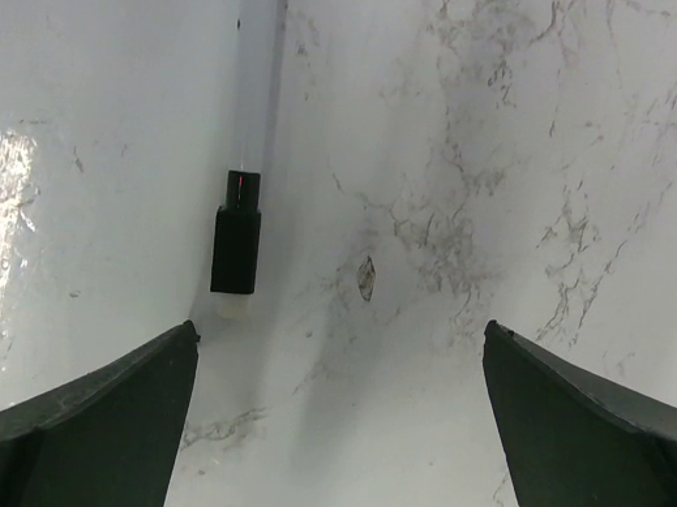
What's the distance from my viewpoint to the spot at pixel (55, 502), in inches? 3.0 in
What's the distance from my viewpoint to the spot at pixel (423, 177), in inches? 6.2 in
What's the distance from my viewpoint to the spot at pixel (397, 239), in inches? 6.3 in
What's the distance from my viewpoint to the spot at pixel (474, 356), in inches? 6.8 in
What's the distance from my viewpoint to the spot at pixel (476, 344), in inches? 6.8 in
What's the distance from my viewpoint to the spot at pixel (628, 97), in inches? 6.4 in
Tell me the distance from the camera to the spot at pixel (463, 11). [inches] 5.9 in
